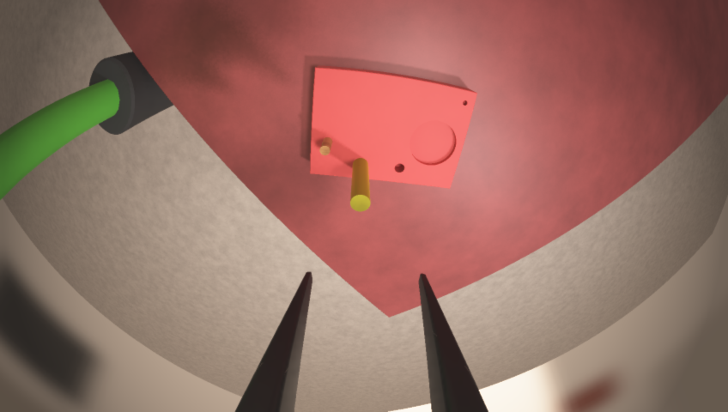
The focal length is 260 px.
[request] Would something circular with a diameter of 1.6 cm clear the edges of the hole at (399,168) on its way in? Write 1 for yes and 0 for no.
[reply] 0
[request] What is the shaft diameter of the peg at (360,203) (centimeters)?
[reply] Approx. 1.4 cm
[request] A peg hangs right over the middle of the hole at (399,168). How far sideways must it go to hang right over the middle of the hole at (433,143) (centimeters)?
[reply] Approx. 3.7 cm
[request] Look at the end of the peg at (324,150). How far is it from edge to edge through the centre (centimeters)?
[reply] Approx. 0.8 cm
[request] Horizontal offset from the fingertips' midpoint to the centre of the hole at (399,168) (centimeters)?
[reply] Approx. 3.3 cm
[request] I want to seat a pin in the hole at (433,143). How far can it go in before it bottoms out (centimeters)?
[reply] Approx. 0.4 cm
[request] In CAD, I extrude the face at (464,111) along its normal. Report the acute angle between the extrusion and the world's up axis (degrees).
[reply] Approx. 0 degrees
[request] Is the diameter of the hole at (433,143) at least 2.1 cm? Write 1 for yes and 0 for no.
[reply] 1
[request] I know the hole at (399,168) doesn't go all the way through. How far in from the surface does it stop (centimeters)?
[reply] Approx. 1.2 cm
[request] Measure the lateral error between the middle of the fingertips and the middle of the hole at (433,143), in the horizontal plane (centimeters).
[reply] Approx. 6.1 cm
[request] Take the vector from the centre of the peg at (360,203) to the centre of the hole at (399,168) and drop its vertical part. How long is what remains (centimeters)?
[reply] Approx. 3.4 cm
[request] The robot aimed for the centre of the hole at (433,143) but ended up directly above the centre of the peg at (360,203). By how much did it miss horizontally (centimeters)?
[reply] Approx. 6.6 cm
